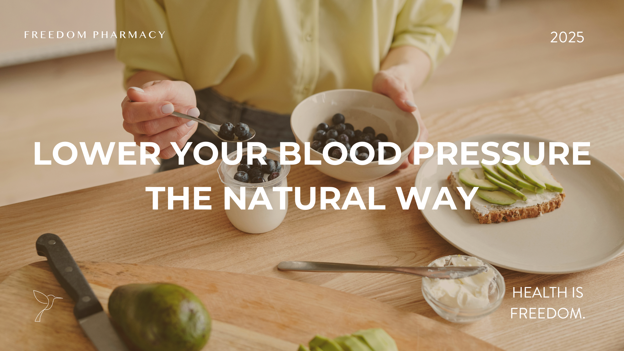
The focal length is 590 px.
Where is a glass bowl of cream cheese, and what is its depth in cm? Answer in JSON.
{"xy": [464, 291], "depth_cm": 56.8}
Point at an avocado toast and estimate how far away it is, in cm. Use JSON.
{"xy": [514, 192], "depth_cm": 66.8}
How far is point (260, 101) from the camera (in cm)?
87.2
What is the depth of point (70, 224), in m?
0.662
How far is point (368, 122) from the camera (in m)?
0.768
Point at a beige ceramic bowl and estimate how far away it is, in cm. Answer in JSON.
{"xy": [360, 119], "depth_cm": 77.1}
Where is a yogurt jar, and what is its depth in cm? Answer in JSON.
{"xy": [258, 212], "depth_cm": 63.2}
